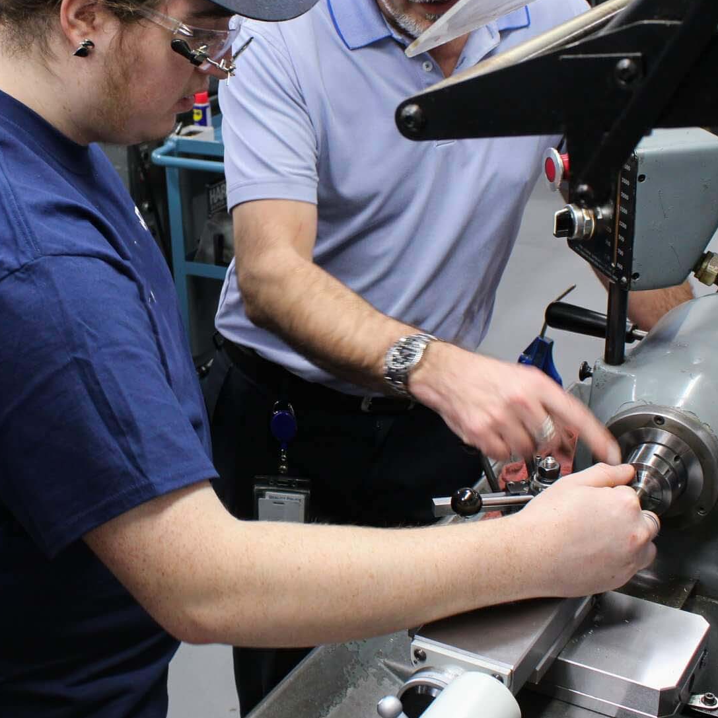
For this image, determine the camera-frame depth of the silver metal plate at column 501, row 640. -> ~1131 mm
